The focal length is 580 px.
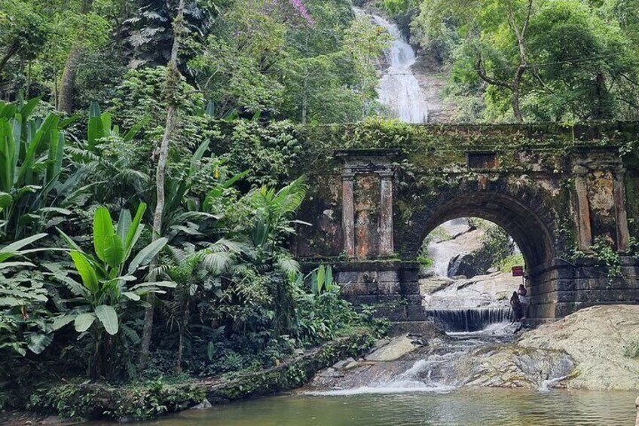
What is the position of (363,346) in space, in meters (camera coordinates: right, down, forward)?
(0.92, 2.78, 12.15)

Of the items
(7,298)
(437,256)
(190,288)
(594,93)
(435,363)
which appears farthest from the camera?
(437,256)

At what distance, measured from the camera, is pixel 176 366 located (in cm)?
859

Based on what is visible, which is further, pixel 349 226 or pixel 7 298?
pixel 349 226

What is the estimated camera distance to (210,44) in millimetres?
13969

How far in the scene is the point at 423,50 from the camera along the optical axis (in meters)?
44.1

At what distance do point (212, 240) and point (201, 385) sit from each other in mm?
3010

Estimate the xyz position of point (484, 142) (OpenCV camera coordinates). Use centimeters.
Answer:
(420, -179, 1485)

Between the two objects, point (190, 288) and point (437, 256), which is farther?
point (437, 256)

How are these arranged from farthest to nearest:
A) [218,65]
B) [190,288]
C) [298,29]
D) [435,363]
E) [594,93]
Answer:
[298,29] > [594,93] > [218,65] > [435,363] > [190,288]

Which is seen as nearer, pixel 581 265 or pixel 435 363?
pixel 435 363

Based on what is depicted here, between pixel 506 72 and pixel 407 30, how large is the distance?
93.4 feet

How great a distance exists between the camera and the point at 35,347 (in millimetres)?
7332

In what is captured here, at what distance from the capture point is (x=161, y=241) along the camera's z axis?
834cm

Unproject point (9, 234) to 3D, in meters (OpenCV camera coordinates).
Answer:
(-4.61, 0.31, 8.66)

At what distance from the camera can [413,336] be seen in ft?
43.8

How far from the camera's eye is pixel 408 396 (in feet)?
28.5

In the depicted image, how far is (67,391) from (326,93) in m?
14.6

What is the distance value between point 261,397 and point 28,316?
352cm

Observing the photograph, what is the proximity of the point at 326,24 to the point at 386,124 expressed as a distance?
392 inches

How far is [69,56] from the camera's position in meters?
15.4

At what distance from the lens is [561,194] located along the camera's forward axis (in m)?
14.7

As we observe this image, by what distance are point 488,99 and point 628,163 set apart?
7.07 meters
